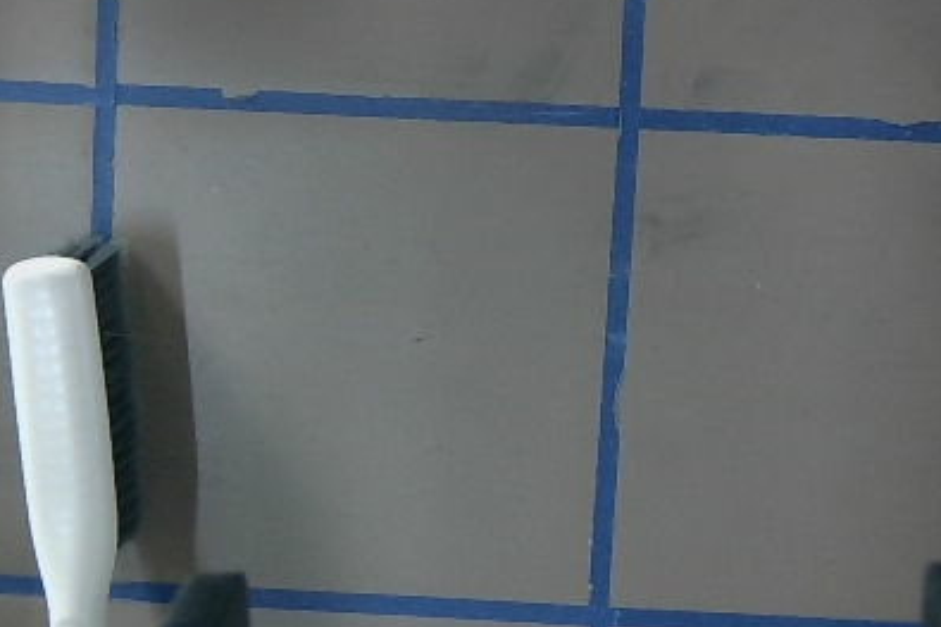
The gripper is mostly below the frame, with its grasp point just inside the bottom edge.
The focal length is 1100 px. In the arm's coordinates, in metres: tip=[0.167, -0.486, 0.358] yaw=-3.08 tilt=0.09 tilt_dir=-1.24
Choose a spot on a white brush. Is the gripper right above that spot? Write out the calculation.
White brush: at (51, 301)
Going straight down, the gripper lands at: (545, 308)
Offset right in the image ≈ -0.209 m
Offset up in the image ≈ 0.012 m
Image right, in the arm's axes = (cos(yaw), sin(yaw)) = (cos(-3.08), sin(-3.08)) = (-0.998, -0.062)
Image up, in the arm's axes = (-sin(yaw), cos(yaw)) = (0.062, -0.998)
Move = offset right × image right + offset up × image up = -0.209 × (-0.998, -0.062) + 0.012 × (0.062, -0.998) = (0.209, 0.001) m
Target = tip + move = (0.167, -0.486) + (0.209, 0.001) = (0.376, -0.485) m
Length of the move = √(0.209² + 0.001²) = 0.209 m
Lined up (within 0.02 m)? 0.209 ≥ 0.02, so no
